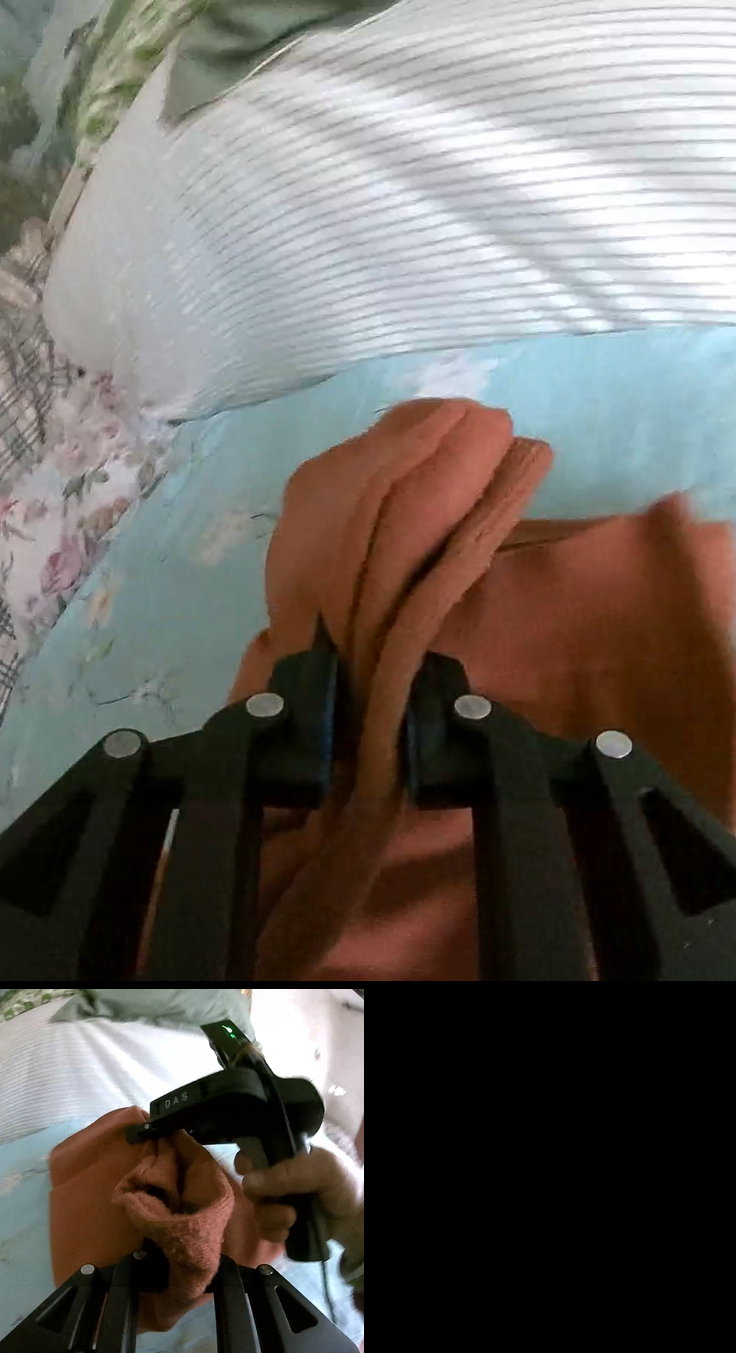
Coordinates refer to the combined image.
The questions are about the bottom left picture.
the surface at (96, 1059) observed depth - 0.31m.
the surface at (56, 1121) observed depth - 0.35m.
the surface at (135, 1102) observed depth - 0.43m.
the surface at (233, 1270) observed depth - 0.07m.
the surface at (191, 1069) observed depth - 0.44m.
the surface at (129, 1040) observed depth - 0.32m.
